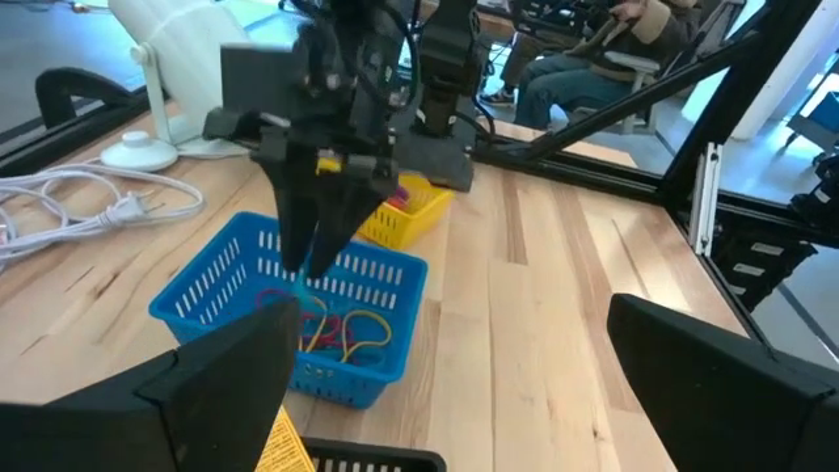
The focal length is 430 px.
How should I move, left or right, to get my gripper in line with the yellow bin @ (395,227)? Left, I think.
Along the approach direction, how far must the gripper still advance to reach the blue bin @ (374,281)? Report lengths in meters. Roughly 0.210 m.
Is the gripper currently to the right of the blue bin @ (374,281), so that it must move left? yes
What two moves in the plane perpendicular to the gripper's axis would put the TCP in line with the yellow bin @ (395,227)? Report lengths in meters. It's 0.036 m left and 0.067 m down in the gripper's frame.
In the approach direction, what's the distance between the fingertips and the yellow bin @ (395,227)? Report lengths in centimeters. Still 27.5 cm.
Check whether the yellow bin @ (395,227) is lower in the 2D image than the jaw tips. No.
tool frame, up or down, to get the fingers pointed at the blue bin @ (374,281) For pointing at the blue bin @ (374,281), the required vertical shift in the tool frame is down.
